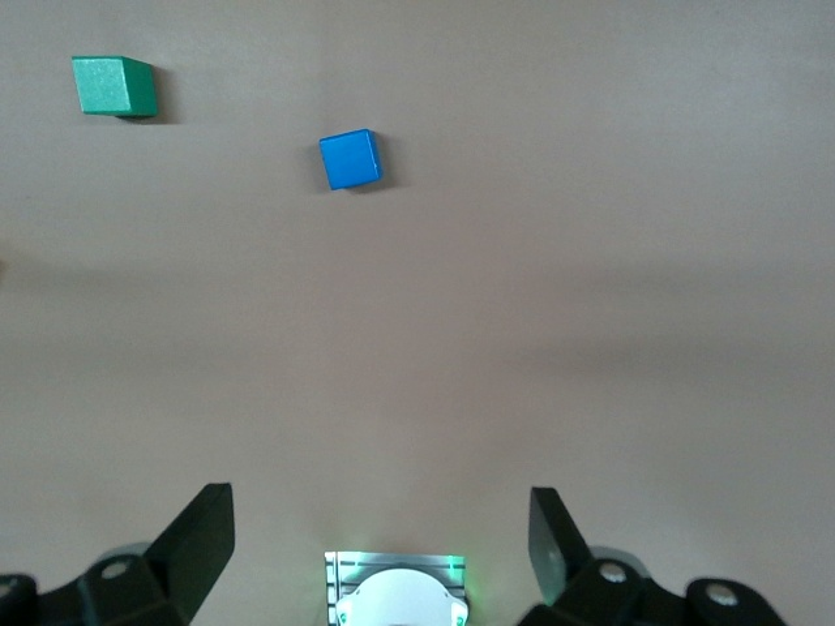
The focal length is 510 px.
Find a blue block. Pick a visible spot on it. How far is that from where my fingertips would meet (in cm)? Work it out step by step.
Where the fingertips would meet: pixel (387, 498), depth: about 16.4 cm
Blue block: pixel (349, 155), depth: about 49.0 cm
Forward = object depth - fingertip depth = 49.0 - 16.4 = 32.6 cm
Right of the fingertips: about -5.9 cm
Down from the fingertips: about -21.5 cm
Distance = sqrt(forward^2 + right^2 + down^2) = sqrt(32.6^2 + (-5.9)^2 + (-21.5)^2) = 39.5 cm
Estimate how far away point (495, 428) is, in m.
0.631
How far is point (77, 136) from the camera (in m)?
0.535
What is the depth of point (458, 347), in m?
0.600
